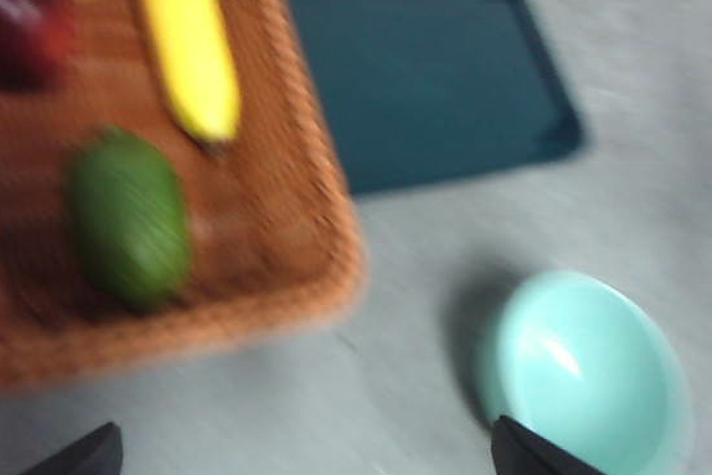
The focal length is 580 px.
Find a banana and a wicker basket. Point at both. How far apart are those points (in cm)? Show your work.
Banana: pixel (193, 57), depth ≈ 31.1 cm
Wicker basket: pixel (313, 263), depth ≈ 29.9 cm
Gap across the image ≈ 12.7 cm
Depth gap = 31.1 - 29.9 = 1.2 cm
Straight-line distance = sqrt(gap across the image^2 + depth gap^2) = sqrt(12.7^2 + 1.2^2) = 12.8 cm
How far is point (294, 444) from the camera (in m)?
0.312
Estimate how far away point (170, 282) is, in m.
0.270
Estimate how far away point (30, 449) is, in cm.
27.2
